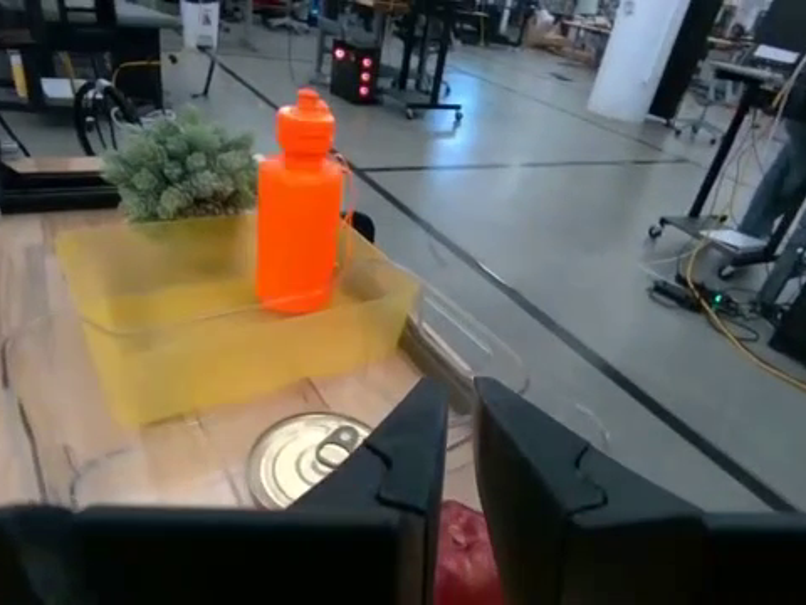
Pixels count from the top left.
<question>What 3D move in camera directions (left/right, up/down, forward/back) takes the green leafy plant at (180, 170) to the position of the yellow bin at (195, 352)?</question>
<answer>63 millimetres to the right, then 153 millimetres down, then 125 millimetres back</answer>
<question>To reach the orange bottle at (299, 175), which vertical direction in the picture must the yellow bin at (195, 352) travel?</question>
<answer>up</answer>
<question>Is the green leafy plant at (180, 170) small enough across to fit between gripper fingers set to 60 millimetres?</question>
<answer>no</answer>
